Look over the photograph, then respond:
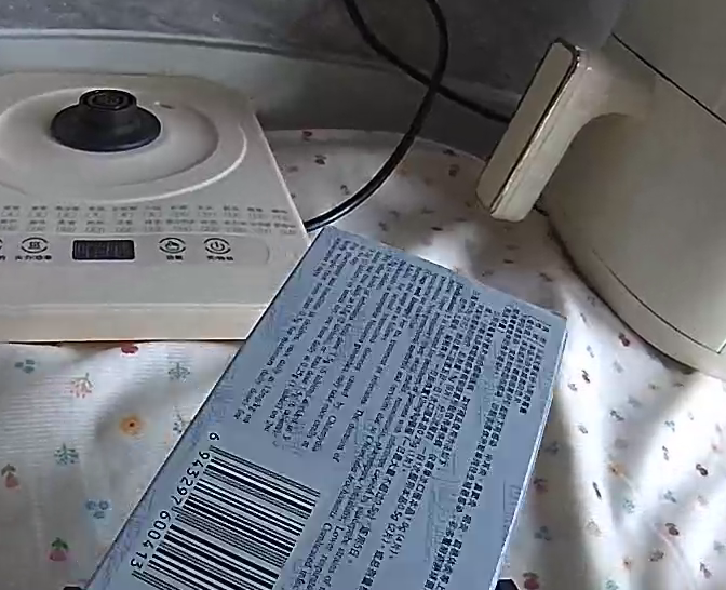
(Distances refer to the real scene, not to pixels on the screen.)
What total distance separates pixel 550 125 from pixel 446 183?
91 millimetres

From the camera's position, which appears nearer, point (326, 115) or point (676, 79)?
point (676, 79)

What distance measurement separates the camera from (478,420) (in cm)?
12.7

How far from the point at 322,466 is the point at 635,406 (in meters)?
0.244

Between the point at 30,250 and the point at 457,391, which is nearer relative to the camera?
the point at 457,391

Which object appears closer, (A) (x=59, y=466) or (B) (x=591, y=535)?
(A) (x=59, y=466)

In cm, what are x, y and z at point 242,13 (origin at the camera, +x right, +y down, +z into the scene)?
(-7.0, -18.2, 39.3)

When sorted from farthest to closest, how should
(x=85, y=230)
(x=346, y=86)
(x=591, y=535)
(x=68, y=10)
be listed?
(x=346, y=86)
(x=68, y=10)
(x=85, y=230)
(x=591, y=535)

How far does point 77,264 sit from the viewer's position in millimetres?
230

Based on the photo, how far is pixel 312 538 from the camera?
10.3 cm

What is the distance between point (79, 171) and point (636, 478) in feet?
0.927

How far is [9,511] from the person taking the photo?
169 mm

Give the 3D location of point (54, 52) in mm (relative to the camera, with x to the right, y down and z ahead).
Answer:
(-181, -157, 359)

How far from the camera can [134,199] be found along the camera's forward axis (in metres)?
0.272

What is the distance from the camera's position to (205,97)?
1.229 feet

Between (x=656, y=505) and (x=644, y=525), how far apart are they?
1.7 centimetres

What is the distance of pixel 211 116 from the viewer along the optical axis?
35.4cm

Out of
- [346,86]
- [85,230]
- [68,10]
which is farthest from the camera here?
[346,86]

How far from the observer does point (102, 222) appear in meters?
0.255

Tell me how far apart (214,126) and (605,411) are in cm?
24.5

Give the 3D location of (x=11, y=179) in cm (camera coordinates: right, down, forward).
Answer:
(-15.2, -5.7, 26.3)

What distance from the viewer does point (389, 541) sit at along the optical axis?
4.12 inches

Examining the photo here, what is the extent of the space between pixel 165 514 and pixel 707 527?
25.6cm
